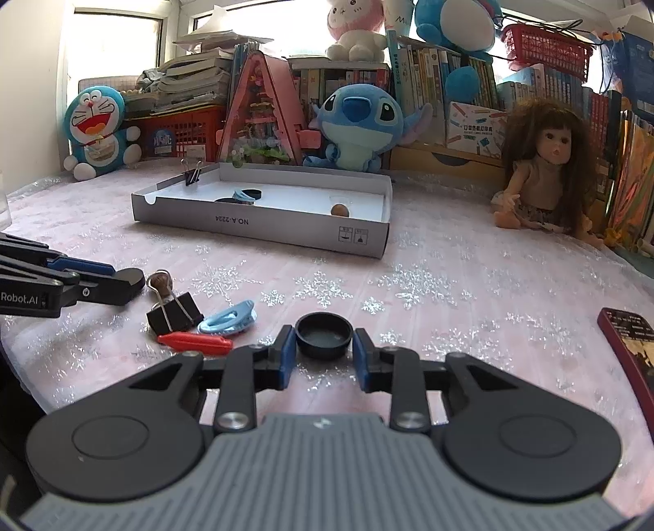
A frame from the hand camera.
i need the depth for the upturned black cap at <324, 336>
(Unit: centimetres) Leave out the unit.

16.1

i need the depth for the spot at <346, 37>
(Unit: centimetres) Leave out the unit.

56.7

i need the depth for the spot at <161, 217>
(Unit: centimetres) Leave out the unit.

31.2

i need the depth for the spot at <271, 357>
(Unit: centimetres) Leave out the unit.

10.2

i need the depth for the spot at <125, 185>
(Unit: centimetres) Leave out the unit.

49.6

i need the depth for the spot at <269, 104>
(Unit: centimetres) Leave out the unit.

50.4

